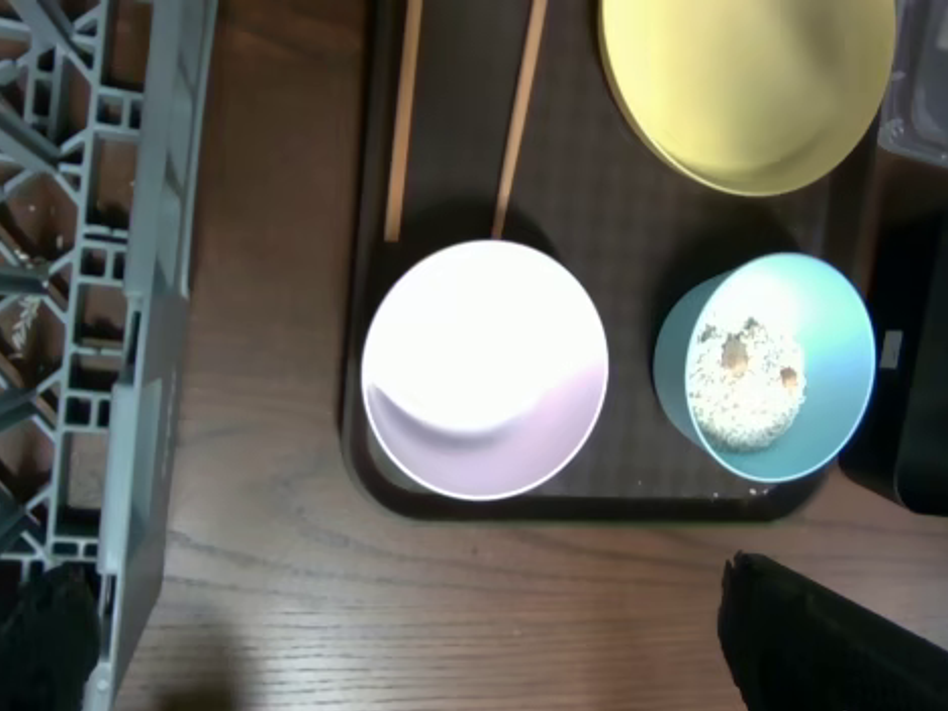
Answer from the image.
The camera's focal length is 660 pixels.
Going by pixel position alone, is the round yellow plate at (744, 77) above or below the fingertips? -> above
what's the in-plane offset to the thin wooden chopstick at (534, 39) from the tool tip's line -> right by 7.1 centimetres and up by 7.5 centimetres
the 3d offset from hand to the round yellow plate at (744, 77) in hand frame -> right by 19.7 centimetres, up by 5.6 centimetres and forward by 33.3 centimetres
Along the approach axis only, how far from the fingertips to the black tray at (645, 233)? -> 29.0 centimetres
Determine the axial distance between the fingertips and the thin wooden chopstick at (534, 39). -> 30.8 centimetres
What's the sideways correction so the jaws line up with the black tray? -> right by 13.8 centimetres
